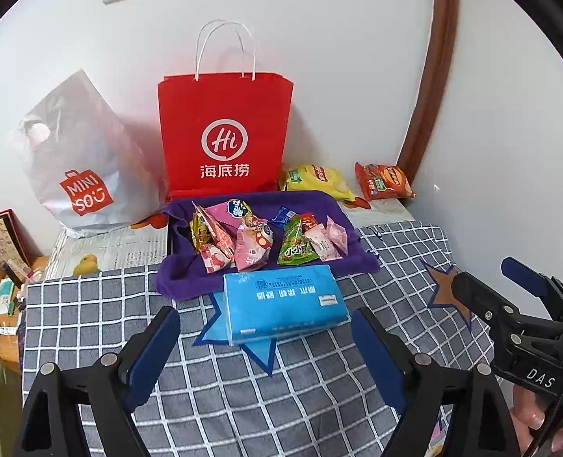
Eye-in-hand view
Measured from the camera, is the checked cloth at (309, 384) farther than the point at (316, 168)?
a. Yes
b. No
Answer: b
